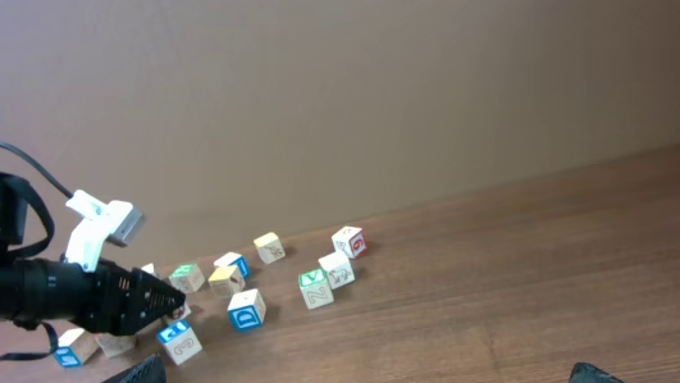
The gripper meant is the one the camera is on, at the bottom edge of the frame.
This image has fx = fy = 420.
Checking alignment with the white cube located at 178,337: does the arm go left or right? Answer: left
Along the approach direction, how far is the white cube located at 178,337 past the fingertips, in m? Answer: 0.266 metres
